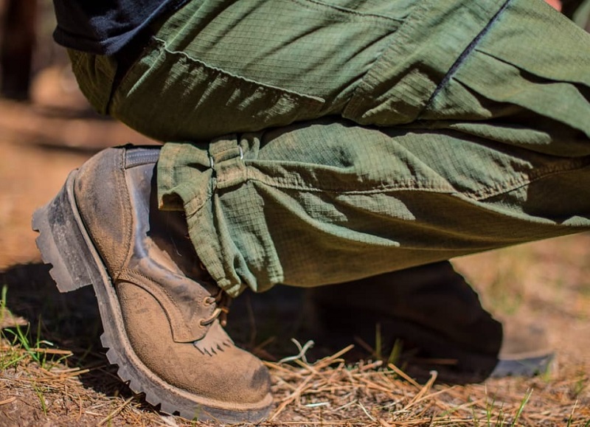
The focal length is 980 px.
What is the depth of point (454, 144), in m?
0.876
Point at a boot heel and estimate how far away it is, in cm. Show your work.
Location: (65, 241)
Edges: (54, 197), (77, 288)
Apparent size = √((77 - 54)² + (288 - 197)²) = 94 px
Actual size ≈ 8.8 cm
Distance from the camera = focal length · actual size / apparent size = 980 · 8.8 / 94 = 91.7 cm
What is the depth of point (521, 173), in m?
0.880
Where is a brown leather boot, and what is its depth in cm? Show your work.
Location: (431, 324)
Edges: (310, 290), (551, 357)
Apparent size = √((551 - 310)² + (357 - 290)²) = 250 px
Actual size ≈ 28.4 cm
Distance from the camera = focal length · actual size / apparent size = 980 · 28.4 / 250 = 111.3 cm
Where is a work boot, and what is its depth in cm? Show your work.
Location: (150, 290)
Edges: (74, 171), (231, 421)
Apparent size = √((231 - 74)² + (421 - 171)²) = 295 px
Actual size ≈ 27.2 cm
Distance from the camera = focal length · actual size / apparent size = 980 · 27.2 / 295 = 90.4 cm
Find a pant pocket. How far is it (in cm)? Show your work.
Location: (200, 99)
Edges: (115, 91), (318, 110)
Apparent size = √((318 - 115)² + (110 - 91)²) = 204 px
Actual size ≈ 18.7 cm
Distance from the camera = focal length · actual size / apparent size = 980 · 18.7 / 204 = 89.8 cm
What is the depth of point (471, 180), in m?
0.874
